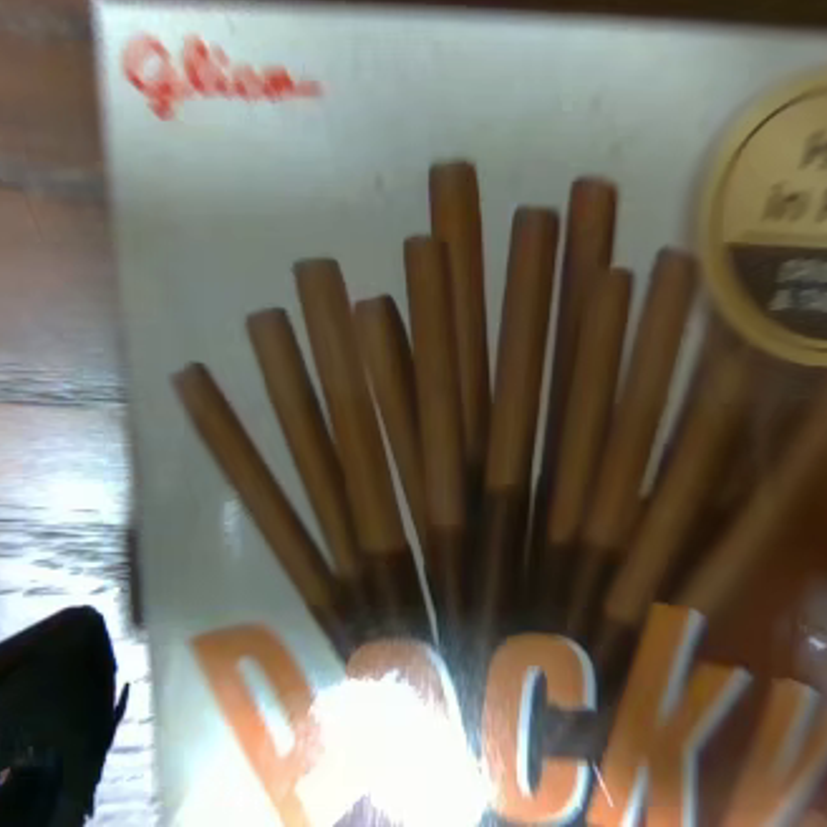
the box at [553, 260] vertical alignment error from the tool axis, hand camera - Up: 2.0 inches
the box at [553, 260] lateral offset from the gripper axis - Right: 0.2 inches
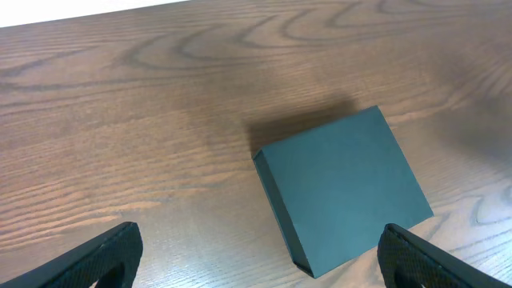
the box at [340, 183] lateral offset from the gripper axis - Right: 4.5 inches
